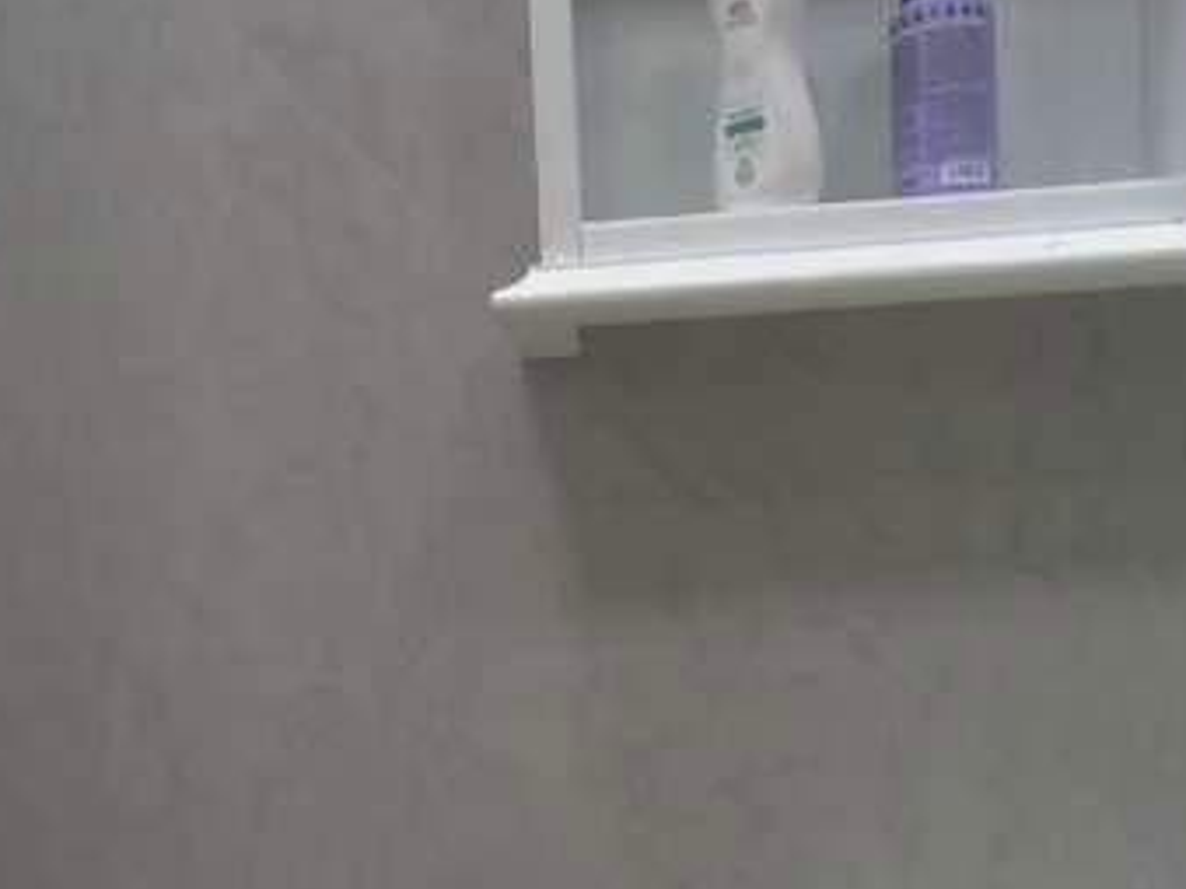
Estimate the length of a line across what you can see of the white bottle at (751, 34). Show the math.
Physical size ~ 3.7 cm
Edge pixels: (716, 36), (803, 32)
Size in pixels = sqrt((803 - 716)**2 + (36 - 32)**2) = 87 px
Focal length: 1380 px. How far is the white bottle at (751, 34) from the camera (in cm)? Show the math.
Depth = focal length * physical size / size in pixels = 1380 * 3.7 / 87 = 58.7 cm
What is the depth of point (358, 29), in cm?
68.2
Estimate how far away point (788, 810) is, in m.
0.687
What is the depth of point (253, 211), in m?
0.696
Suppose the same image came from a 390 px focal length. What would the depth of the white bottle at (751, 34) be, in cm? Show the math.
Depth = focal length * physical size / size in pixels = 390 * 3.7 / 87 = 16.6 cm
